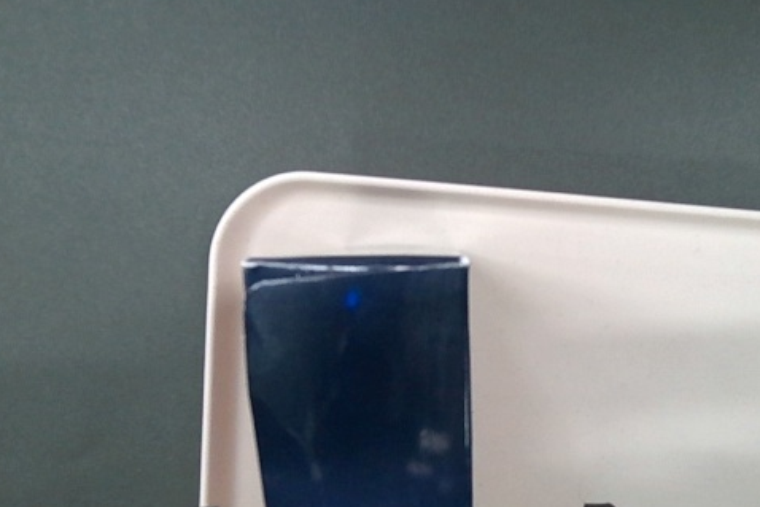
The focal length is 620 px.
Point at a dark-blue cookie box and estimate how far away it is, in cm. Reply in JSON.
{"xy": [360, 428], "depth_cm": 13.2}
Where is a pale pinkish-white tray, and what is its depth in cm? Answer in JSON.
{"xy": [694, 364], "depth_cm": 24.2}
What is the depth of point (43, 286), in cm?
23.6
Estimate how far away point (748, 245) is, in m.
0.238
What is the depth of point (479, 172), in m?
0.234
